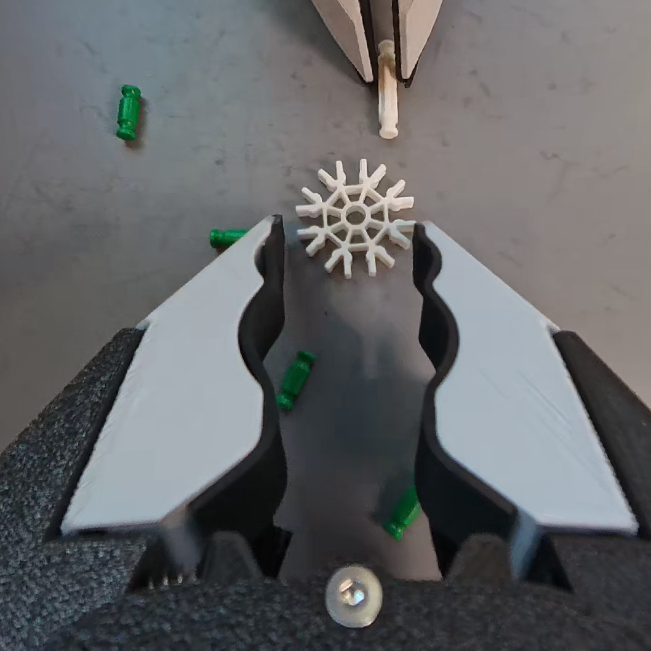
The distance from the camera to the worktop at pixel x=625, y=199 comes out to 15.3 cm.
Looking through the camera, the spot at pixel x=147, y=157 is about 16.5 cm away.
The spot at pixel x=511, y=9 lies at a distance from the worktop at pixel x=625, y=199 of about 7.8 cm.
Relative to the camera, the spot at pixel x=511, y=9 sits at a depth of 16.1 cm.
The image puts the spot at pixel x=594, y=123 at a depth of 15.6 cm.
The depth at the spot at pixel x=499, y=529 is 6.7 cm.
The range from the camera to the spot at pixel x=228, y=91 is 16.5 cm.
